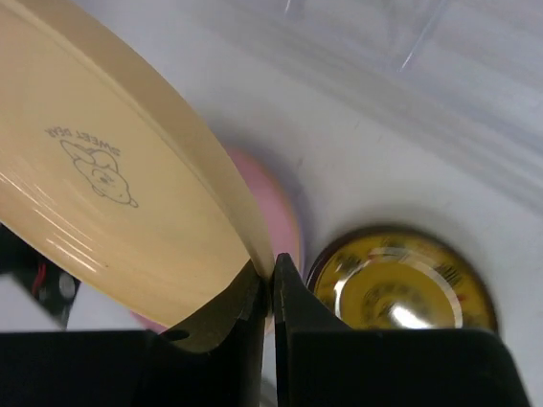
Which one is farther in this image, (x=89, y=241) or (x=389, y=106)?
(x=389, y=106)

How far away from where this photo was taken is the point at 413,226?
0.30 meters

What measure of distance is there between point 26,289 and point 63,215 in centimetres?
45.5

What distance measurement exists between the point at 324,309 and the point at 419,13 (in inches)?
11.02

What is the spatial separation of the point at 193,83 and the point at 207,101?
0.03 m

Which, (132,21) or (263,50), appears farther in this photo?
(132,21)

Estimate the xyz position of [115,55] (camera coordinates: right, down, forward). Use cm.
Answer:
(-3.8, -3.6, 9.4)

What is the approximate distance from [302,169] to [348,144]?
0.05 meters

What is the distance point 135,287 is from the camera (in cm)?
19.7

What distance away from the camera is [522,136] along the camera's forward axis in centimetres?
26.1

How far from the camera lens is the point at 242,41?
35.7 cm

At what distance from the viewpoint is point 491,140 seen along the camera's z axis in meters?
0.27

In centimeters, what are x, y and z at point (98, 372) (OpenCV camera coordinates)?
(-1.5, 1.4, 3.2)

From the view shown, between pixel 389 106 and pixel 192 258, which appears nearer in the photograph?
pixel 192 258

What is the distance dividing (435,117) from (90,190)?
9.63 inches

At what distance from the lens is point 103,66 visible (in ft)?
0.29

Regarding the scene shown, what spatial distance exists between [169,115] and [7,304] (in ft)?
2.05

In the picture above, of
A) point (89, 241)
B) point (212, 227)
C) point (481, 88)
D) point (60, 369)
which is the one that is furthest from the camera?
point (481, 88)

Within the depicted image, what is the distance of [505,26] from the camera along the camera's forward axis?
261mm

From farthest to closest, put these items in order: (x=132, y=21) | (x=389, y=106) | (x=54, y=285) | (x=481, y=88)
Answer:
(x=54, y=285) > (x=132, y=21) > (x=389, y=106) > (x=481, y=88)

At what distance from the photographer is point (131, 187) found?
15.0 cm

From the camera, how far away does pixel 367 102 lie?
1.016ft

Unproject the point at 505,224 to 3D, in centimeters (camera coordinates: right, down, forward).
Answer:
(17.2, 1.5, 27.0)
